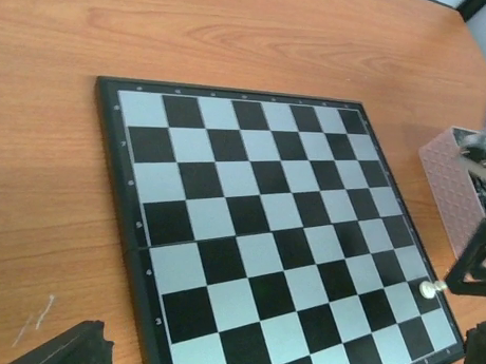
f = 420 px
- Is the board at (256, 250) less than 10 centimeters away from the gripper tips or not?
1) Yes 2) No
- 2
